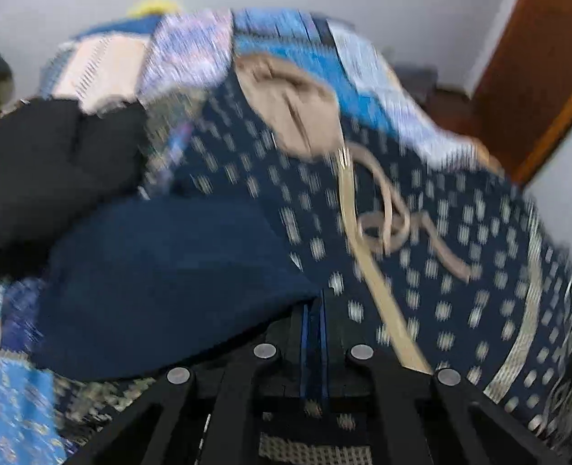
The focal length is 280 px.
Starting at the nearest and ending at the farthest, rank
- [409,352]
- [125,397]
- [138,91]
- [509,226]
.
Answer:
[125,397] < [409,352] < [509,226] < [138,91]

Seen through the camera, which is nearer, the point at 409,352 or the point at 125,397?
the point at 125,397

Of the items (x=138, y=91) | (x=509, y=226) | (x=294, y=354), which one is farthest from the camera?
(x=138, y=91)

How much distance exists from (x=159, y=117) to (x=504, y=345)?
1.352ft

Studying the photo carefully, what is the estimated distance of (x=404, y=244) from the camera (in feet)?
0.744

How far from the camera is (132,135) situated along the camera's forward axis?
24.1 centimetres

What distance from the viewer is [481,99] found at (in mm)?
1500

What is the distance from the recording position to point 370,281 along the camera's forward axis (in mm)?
205

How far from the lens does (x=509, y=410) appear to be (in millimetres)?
106

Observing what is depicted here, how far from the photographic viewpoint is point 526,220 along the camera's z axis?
20.8 centimetres

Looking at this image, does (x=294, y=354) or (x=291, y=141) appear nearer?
(x=294, y=354)

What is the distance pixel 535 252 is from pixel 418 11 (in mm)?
1620

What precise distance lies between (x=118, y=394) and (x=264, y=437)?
96 mm

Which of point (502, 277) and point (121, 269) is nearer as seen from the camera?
point (121, 269)

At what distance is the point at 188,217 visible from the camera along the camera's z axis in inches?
6.77

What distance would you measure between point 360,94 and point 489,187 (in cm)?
30.4

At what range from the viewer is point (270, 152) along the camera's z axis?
255mm

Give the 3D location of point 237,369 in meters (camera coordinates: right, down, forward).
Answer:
(-0.014, 0.038, 0.071)

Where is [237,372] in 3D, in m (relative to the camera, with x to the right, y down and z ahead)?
(-0.014, 0.038, 0.070)

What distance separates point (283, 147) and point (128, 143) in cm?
15.5

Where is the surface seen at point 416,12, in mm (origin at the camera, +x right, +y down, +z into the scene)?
(698, -1249, 1080)

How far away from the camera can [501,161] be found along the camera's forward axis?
1.391m

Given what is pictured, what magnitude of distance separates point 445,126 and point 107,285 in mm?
1769
